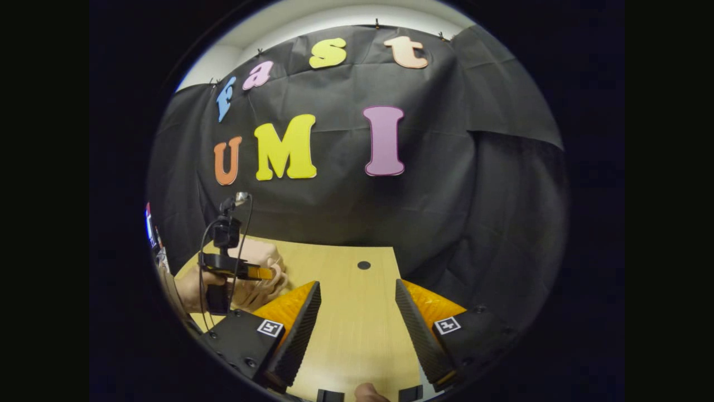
<question>Pixel (450, 244) is how far from the camera in cm? No need to be exact. Leave out the unit.</question>
<answer>88</answer>
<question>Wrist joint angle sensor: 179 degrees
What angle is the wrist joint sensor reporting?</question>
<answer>179 degrees.</answer>
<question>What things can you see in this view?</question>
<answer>I can see colourful letters on a black cloth, a light wooden table, a beige item that looks like fabric or a bag, a hand-held device with cables, and a pair of black and orange gripper jaws.</answer>
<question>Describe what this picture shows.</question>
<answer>A fisheye view looks past two black and orange gripper jaws at a wooden table, with a second device by a beige item on the left and large colourful letters hanging on a black cloth behind.</answer>
<question>How far is the table at (357, 334) from me, looking through this camera in cm? No need to be exact. Leave out the unit.</question>
<answer>42</answer>
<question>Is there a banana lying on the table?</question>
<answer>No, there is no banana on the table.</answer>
